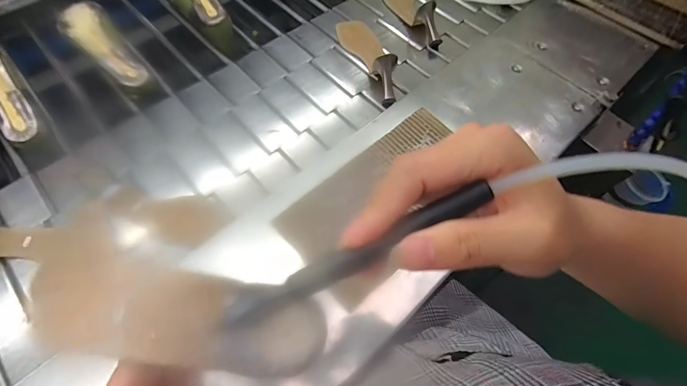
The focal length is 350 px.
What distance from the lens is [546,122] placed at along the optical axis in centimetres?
58.0

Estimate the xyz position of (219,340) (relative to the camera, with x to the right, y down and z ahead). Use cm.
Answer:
(-6.0, 7.1, 16.6)

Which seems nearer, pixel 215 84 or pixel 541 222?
pixel 541 222

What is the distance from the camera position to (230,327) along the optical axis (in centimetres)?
16.9

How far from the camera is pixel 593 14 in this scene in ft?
2.355

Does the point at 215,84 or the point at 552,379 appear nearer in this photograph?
the point at 552,379

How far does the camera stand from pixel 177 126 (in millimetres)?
619

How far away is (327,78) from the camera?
0.674 metres

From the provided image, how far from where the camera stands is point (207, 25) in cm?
67.7

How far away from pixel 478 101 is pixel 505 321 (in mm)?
363

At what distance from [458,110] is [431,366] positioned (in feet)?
1.387

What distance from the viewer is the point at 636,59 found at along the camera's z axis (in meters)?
0.689

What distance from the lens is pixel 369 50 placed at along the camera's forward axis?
69.6cm

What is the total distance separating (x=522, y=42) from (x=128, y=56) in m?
0.750

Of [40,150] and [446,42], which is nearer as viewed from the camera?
[40,150]

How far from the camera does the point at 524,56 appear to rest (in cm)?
65.4

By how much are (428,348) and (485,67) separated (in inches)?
19.93

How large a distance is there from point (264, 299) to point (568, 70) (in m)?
0.696

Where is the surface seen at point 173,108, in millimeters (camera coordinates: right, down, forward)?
(-314, -157, 639)

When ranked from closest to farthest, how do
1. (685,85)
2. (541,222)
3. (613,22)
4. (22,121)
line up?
(541,222) < (685,85) < (22,121) < (613,22)

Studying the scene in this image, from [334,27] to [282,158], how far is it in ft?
1.121

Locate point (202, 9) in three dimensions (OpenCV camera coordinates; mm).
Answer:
(-281, -367, 690)

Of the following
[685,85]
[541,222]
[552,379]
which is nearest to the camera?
[541,222]
